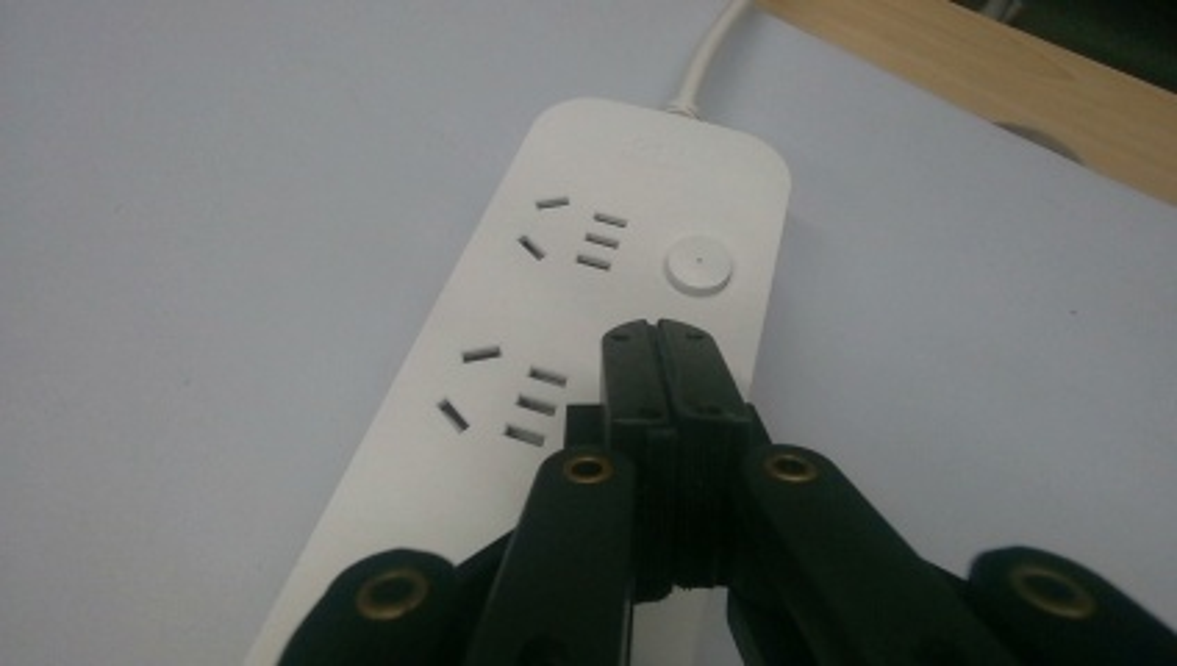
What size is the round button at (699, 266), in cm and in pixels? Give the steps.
Actual size ≈ 1.4 cm
Endpoints: (667, 266), (731, 266)
Size in pixels = 731 - 667 = 64 px
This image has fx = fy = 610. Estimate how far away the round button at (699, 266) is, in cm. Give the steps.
Distance from the camera = focal length * actual size / size in pixels = 610 * 1.4 / 64 = 13.3 cm
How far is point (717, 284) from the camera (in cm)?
12.9
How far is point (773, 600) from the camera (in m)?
0.065
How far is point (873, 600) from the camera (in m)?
0.051
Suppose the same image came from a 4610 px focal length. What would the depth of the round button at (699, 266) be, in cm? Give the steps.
Distance from the camera = focal length * actual size / size in pixels = 4610 * 1.4 / 64 = 100.8 cm
